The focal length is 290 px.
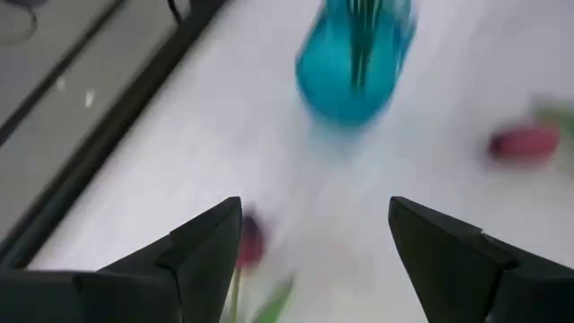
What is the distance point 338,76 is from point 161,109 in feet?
0.612

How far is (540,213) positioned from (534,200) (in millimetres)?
11

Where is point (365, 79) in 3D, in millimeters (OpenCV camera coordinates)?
(47, -52, 179)

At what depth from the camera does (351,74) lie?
18.4 cm

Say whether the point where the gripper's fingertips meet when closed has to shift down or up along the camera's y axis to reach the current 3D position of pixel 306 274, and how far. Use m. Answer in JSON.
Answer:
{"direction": "down", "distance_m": 0.072}

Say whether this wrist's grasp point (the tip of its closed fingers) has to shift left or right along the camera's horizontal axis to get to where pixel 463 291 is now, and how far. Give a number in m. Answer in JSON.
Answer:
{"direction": "right", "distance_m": 0.031}

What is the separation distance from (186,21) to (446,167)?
291 millimetres

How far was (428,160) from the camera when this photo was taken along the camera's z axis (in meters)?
0.259

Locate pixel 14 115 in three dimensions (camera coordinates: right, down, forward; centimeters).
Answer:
(-122.8, -21.9, 128.7)

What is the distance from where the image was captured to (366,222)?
24.8 centimetres

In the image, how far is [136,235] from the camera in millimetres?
256

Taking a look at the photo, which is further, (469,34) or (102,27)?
(102,27)

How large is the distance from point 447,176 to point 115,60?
60.06 inches

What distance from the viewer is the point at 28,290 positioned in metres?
0.036

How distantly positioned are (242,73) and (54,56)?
157.4cm

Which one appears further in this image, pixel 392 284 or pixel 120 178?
pixel 120 178

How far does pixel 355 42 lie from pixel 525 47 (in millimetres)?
231

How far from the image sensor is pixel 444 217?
0.281 ft

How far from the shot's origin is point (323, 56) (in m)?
0.186

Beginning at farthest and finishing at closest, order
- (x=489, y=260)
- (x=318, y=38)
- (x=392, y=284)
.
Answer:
(x=392, y=284), (x=318, y=38), (x=489, y=260)

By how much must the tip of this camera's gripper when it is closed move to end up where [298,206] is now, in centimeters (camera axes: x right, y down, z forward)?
(-0.2, 1.8, 14.6)

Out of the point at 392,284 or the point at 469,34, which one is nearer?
the point at 392,284

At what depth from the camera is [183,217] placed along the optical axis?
0.847 ft

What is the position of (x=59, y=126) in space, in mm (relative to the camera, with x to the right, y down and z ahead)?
(-1007, -168, 1260)

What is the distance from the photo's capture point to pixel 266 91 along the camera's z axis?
11.34 inches

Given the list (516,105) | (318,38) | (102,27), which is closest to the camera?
(318,38)

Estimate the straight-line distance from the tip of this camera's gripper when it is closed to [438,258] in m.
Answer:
0.044
